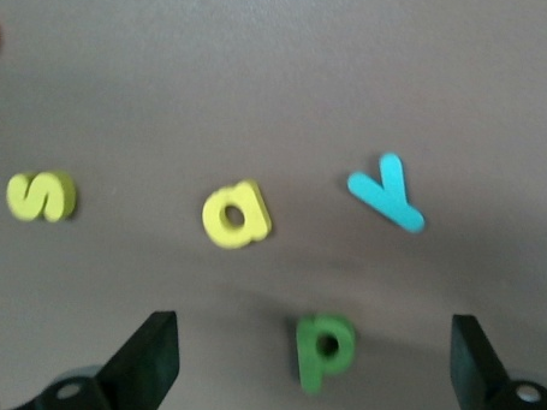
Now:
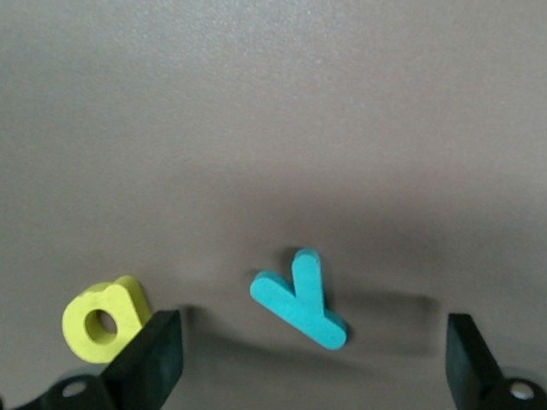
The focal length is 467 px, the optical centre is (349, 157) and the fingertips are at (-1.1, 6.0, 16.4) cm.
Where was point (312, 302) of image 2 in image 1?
[396, 193]
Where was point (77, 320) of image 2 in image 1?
[214, 213]
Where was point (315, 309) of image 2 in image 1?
[399, 198]
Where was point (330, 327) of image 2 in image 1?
[411, 212]
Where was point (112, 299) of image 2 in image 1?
[241, 197]
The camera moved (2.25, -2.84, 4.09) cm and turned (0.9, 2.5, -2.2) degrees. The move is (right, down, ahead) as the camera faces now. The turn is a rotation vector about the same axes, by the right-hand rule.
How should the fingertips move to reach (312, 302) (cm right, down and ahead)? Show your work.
Match in image 1: (396, 193)
Lens distortion: small
Corrected for the turn = (396, 193) rotated by (-0.9, -2.5, 2.2) degrees = (374, 202)
Disparity in y = 202 - 302 = -100 px
Pixels from centre = 202 - 157 = 45 px
Depth = (focal length * move down - pixels from centre * move ahead) / disparity = (467 * (-2.84) - 45 * 4.09) / (-100) = (-1326.28 - 184.05) / (-100) = -1510.33 / (-100) = 15.1 cm
Right of the camera = (x - centre x) * depth / focal length = (312 - 349) * 15.1 / 467 = -1.2 cm
Down from the camera = (y - centre y) * depth / focal length = (302 - 157) * 15.1 / 467 = 4.7 cm
From the fingertips = (right, down, depth) - fingertips = (-1.2, 4.7, 15.1) - (-1.1, 6.0, 16.4) = (-0.1, -1.3, -1.3) cm
If I closed now, would that point be between the fingertips? maybe
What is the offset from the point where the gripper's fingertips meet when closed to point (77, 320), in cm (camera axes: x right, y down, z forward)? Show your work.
Match in image 1: (214, 213)
Lens distortion: small
Corrected for the turn = (214, 213) rotated by (-0.9, -2.5, 2.2) degrees = (189, 216)
Disparity in x = 189 - 77 = 112 px
Pixels from centre = 189 - 349 = -160 px
Depth = (focal length * move right - pixels from centre * move ahead) / disparity = (467 * 2.25 - (-160) * 4.09) / 112 = (1050.75 - (-654.4)) / 112 = 1705.15 / 112 = 15.2 cm
Right of the camera ≈ -9.0 cm
Down from the camera ≈ 5.4 cm
From the fingertips = (right, down, depth) - fingertips = (-9.0, 5.4, 15.2) - (-1.1, 6.0, 16.4) = (-7.9, -0.6, -1.2) cm
If I closed now, would that point be between the fingertips? no
